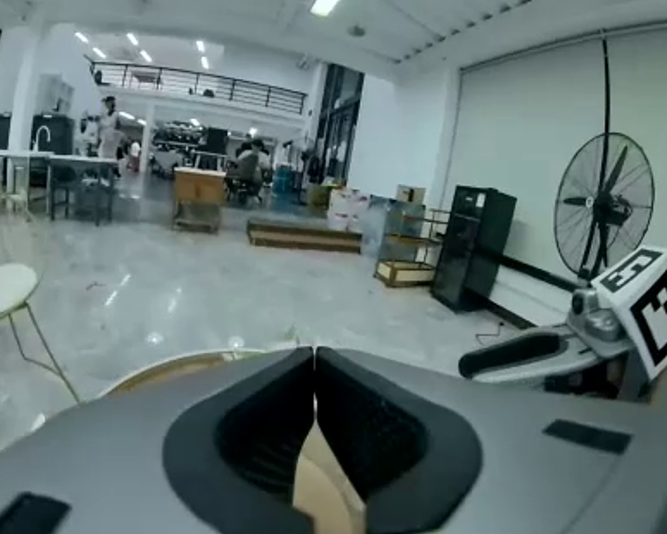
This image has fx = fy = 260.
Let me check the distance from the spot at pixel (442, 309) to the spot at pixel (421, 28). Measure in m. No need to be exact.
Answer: 3.15 meters
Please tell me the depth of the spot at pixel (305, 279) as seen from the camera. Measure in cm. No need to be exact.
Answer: 233 centimeters
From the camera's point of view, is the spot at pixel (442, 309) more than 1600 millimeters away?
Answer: yep
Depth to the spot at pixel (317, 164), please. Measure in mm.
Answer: 6622 millimeters
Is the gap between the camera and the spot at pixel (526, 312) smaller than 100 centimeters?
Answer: nope
